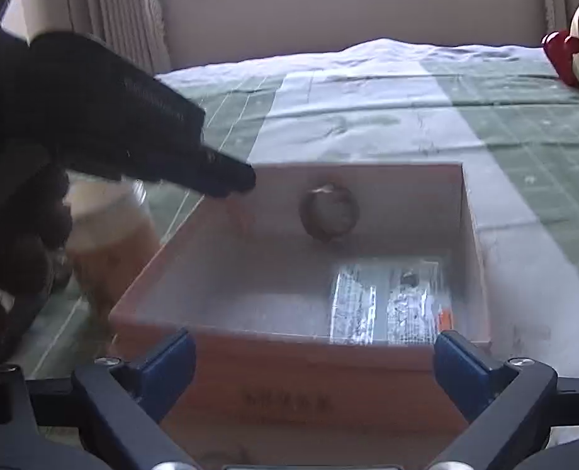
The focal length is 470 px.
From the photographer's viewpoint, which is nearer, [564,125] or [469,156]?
[469,156]

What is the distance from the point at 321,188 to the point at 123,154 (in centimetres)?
21.0

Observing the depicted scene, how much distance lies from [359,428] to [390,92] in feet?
2.210

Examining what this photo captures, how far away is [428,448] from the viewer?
0.213m

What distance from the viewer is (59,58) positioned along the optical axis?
151mm

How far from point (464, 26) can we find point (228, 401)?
214.3 cm

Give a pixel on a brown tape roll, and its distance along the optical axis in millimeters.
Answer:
(329, 213), 377 millimeters

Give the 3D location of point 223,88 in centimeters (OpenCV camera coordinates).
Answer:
(-14.4, -31.1, 96.2)

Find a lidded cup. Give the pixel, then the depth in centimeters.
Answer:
(109, 222), 30.2 centimeters

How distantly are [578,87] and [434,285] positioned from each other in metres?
0.676

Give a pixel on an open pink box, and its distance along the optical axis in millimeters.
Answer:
(358, 169), 365 millimeters

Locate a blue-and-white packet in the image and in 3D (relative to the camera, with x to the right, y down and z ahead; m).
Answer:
[388,304], at (0.068, 0.048, 0.314)

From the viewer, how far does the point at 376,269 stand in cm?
35.2

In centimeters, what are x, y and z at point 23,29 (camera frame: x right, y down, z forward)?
(-111.9, -84.3, 158.9)

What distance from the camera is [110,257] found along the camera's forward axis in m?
0.308

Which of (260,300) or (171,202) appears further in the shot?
(171,202)

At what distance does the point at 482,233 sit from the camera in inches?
14.74

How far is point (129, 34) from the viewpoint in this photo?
199.8 centimetres

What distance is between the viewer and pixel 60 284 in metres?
0.386

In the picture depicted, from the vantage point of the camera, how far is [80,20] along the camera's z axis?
2003 mm

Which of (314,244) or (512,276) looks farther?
(314,244)
